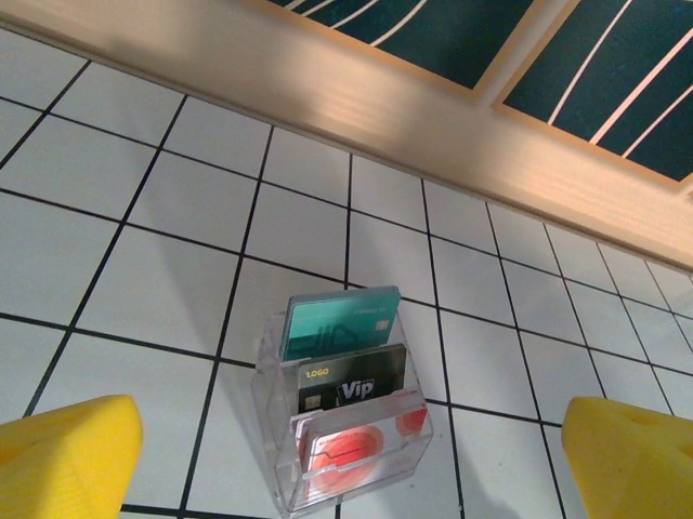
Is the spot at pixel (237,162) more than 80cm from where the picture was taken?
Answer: No.
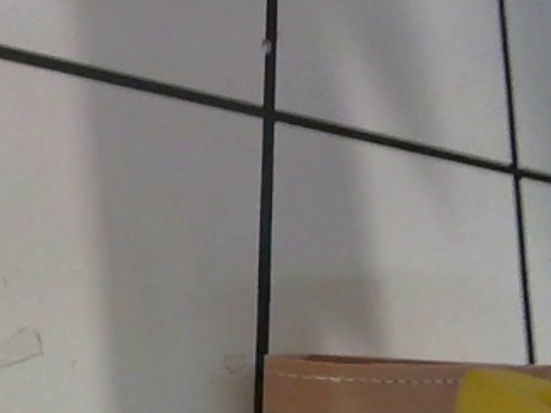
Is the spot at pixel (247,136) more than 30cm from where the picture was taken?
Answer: No.
